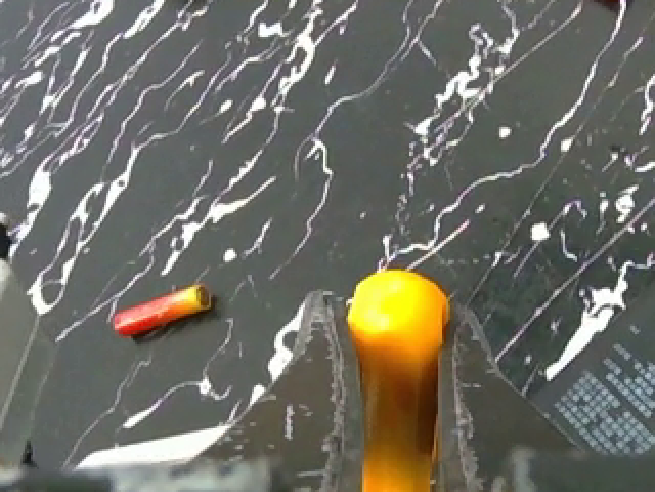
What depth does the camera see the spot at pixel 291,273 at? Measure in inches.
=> 12.7 inches
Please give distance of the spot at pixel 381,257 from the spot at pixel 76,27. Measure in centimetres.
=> 31.7 centimetres
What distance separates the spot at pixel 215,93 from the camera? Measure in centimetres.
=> 40.8 centimetres
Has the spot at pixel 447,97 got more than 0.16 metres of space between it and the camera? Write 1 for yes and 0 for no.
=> 1
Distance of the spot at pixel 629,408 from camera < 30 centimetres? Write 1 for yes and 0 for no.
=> 1
